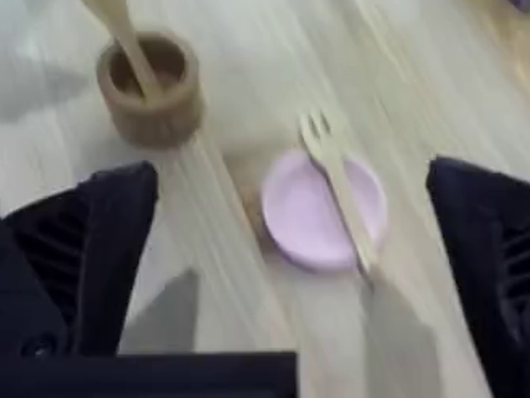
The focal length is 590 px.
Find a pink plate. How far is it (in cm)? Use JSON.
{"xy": [301, 211], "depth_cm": 37.3}
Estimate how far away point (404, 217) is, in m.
0.39
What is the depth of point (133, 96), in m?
0.37
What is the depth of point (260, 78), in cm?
41.6
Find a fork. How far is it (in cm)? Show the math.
Pixel: (322, 143)
Edges: (309, 114), (374, 258)
Apparent size = sqrt((374 - 309)^2 + (258 - 114)^2) = 158 px
Real size: about 10.7 cm
Distance from the camera = focal length * real size / apparent size = 590 * 10.7 / 158 = 40.0 cm
